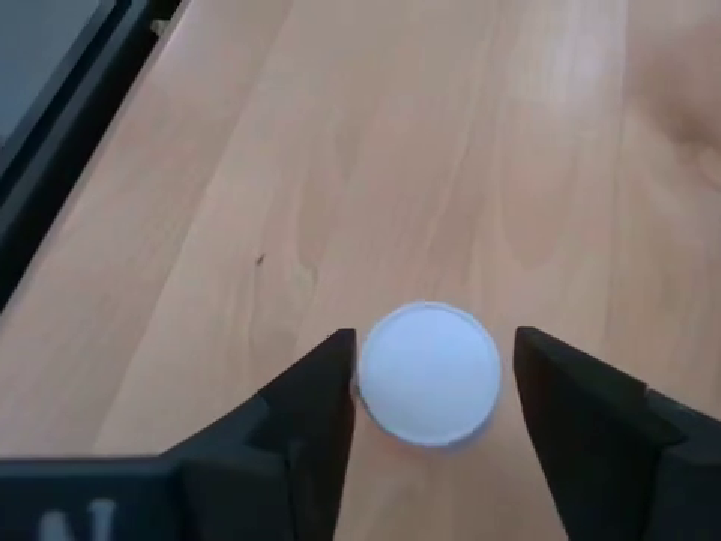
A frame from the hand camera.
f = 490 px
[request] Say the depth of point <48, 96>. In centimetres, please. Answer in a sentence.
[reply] The range from the camera to point <48, 96> is 19.3 centimetres.
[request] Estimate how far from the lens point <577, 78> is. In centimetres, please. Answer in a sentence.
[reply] In this image, the depth of point <577, 78> is roughly 18.9 centimetres.
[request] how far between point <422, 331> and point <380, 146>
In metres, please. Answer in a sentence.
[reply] The estimated distance from point <380, 146> to point <422, 331> is 0.108 metres.
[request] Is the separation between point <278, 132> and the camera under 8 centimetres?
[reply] No
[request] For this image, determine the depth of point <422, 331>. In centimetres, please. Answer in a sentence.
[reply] From the viewpoint of this photo, point <422, 331> is 9.1 centimetres away.
